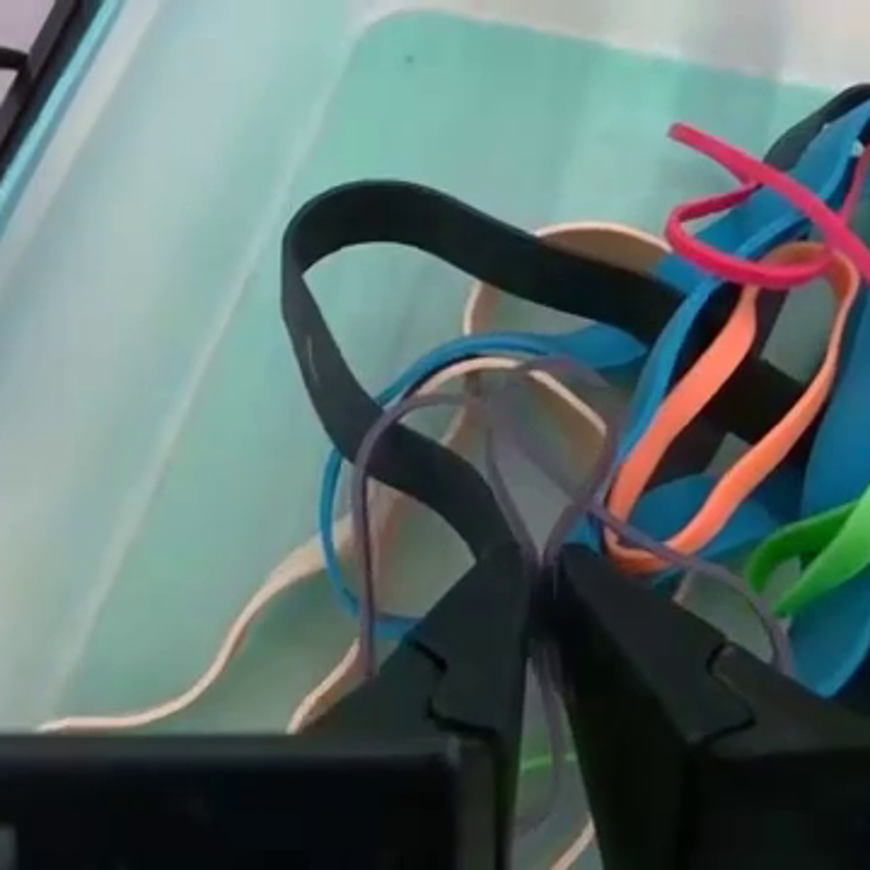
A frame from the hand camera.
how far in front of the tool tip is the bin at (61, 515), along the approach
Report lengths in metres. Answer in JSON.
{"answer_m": 0.062}

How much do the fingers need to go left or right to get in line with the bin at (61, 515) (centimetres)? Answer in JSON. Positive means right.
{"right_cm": -10.0}

